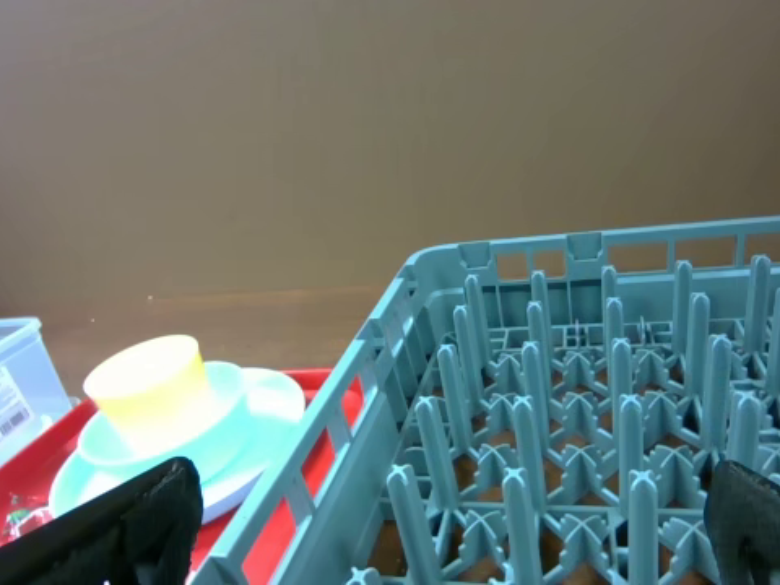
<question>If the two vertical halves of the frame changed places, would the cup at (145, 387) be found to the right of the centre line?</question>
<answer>yes</answer>
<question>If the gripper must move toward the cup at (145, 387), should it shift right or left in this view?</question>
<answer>left</answer>
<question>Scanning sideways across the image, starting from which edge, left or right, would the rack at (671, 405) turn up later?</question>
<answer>left</answer>
